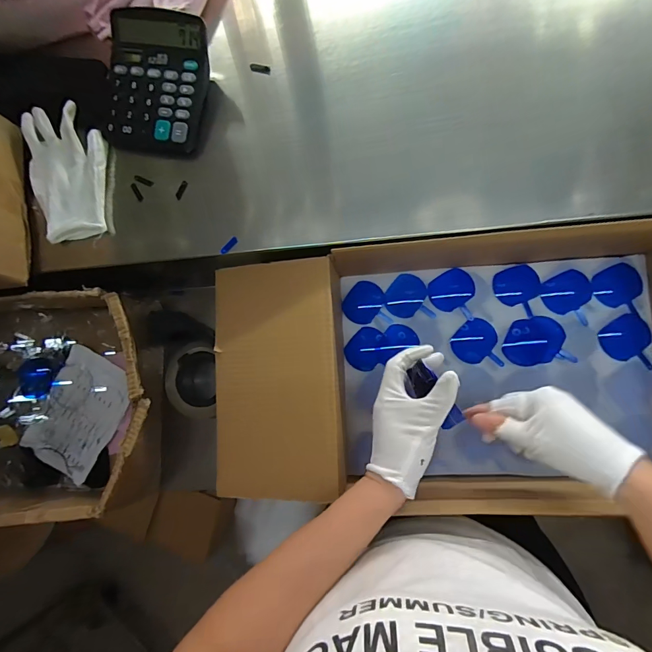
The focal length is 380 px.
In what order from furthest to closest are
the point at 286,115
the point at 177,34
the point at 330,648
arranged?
1. the point at 286,115
2. the point at 177,34
3. the point at 330,648

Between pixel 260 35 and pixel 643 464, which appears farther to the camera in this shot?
pixel 260 35

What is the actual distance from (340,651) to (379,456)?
0.595 ft

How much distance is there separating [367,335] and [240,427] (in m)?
0.232

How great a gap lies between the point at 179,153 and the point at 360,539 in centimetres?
47.2

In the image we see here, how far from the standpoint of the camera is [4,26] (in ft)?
1.515

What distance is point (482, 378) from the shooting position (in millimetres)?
498

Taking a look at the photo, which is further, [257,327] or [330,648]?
[257,327]

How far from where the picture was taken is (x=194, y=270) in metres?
0.682

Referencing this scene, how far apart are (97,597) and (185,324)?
125.5cm

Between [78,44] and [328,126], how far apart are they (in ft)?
1.682

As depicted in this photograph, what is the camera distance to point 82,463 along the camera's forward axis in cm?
56.1

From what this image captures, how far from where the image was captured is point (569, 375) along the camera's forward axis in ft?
1.568

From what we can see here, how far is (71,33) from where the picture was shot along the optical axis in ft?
1.579

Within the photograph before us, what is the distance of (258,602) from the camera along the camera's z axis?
32.0 cm

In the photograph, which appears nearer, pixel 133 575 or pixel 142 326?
pixel 142 326

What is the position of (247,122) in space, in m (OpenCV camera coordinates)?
(-0.175, -0.454, 0.854)

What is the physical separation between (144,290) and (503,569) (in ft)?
1.955

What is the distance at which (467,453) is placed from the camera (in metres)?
0.500

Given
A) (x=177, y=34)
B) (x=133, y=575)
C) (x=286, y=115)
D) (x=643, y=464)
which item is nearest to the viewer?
(x=643, y=464)

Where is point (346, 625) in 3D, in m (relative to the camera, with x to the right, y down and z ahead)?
(0.011, 0.164, 0.209)

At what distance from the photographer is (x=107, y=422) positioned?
566mm

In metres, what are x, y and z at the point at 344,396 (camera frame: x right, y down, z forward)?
(0.025, 0.095, 0.520)
